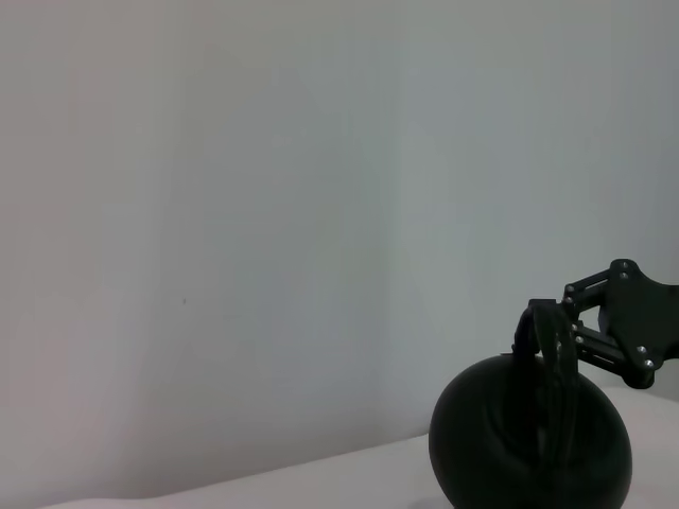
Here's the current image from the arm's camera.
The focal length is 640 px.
A string stretched from pixel <87, 71> to pixel <108, 120> would measure 3.7cm.
Ranking pixel <278, 393> and pixel <668, 221> by depth, the farther comes out as pixel <668, 221>.
Pixel <41, 455> appears at a camera distance of 49.8cm.
Pixel <87, 71> sits 48.0cm from the camera.
Pixel <306, 460> appears at a camera distance of 64.7cm.
The segment joining pixel <668, 221> and pixel <306, 460> has a length of 69.3cm.
How much farther pixel <248, 226> is than pixel <108, 120> from the camera: 8.1cm.
